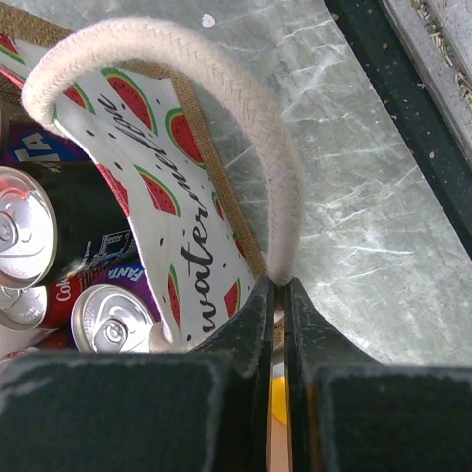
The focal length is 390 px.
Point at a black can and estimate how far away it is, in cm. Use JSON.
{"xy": [49, 223], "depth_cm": 15.5}
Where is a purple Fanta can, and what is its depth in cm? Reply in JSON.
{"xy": [29, 142], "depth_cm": 21.8}
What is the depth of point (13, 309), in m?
0.216
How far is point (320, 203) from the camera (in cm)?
27.2
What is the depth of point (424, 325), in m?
0.268
